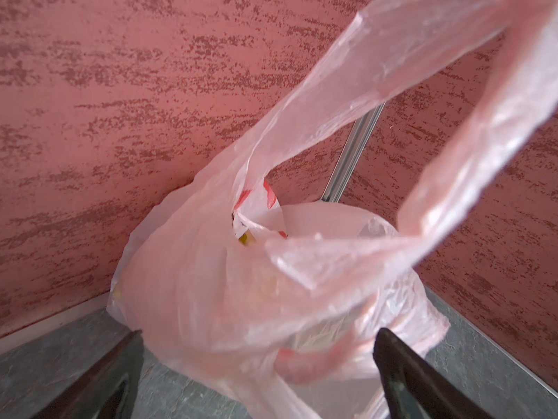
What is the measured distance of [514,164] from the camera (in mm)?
410

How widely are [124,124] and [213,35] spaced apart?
0.388ft

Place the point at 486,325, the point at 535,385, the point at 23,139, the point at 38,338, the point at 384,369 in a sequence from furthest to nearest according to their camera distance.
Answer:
1. the point at 486,325
2. the point at 535,385
3. the point at 38,338
4. the point at 23,139
5. the point at 384,369

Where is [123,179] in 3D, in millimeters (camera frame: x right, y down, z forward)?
(-171, -30, 244)

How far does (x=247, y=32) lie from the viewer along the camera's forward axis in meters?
0.247

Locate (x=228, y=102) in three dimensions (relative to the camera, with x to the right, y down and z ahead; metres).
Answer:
(-0.062, -0.121, 0.280)

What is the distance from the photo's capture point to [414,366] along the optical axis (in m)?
0.077

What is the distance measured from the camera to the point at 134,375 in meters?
0.084

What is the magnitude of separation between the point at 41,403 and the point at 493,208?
0.672 meters

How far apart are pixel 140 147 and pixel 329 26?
0.935 ft

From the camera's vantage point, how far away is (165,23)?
19.2 cm

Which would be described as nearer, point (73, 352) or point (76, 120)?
point (76, 120)

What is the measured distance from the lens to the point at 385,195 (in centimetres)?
57.0

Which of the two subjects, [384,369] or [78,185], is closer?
[384,369]

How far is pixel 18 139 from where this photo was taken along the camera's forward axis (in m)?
0.167

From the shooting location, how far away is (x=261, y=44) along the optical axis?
267 mm

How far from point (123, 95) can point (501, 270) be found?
62.6cm
